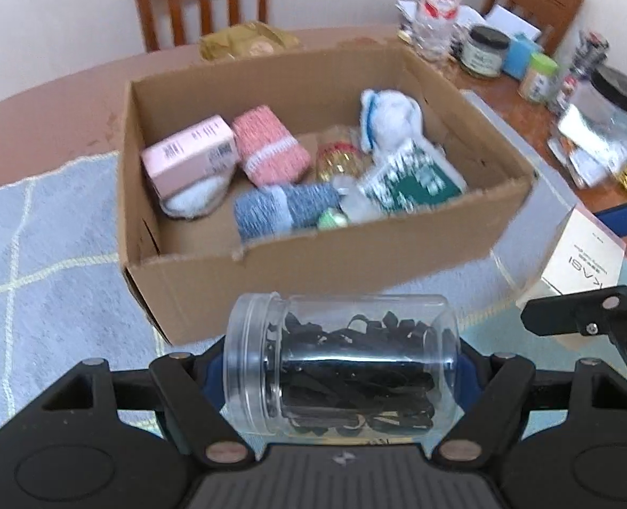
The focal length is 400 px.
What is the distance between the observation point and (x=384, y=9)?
1.172 m

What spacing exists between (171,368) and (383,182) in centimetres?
23.0

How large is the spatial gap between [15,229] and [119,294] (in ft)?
0.552

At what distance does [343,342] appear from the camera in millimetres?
116

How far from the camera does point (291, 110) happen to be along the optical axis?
0.405 meters

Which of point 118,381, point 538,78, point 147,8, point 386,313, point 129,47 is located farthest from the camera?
point 129,47

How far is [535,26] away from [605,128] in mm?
981

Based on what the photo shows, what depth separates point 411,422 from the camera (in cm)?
11.8

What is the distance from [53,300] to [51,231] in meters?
0.084

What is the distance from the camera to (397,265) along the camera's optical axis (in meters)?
0.280

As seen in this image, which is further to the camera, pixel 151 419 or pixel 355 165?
pixel 355 165

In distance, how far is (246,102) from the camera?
378 mm

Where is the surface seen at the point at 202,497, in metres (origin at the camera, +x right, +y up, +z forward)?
(-0.017, -0.036, 0.049)

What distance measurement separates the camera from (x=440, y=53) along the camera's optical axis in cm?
52.8

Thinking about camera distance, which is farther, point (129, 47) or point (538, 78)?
point (129, 47)

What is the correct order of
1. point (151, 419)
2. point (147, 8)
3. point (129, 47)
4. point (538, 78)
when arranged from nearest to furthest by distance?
point (151, 419), point (538, 78), point (147, 8), point (129, 47)

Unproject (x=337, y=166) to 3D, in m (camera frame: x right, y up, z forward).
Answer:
(0.021, 0.079, 0.353)

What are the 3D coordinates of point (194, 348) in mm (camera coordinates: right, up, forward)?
(-89, -70, 283)

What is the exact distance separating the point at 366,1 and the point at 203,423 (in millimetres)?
1386

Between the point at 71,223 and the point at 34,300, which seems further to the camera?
the point at 71,223

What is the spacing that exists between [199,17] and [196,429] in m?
1.181

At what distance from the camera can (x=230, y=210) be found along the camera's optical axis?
0.363 m

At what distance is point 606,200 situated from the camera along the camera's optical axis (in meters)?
0.423
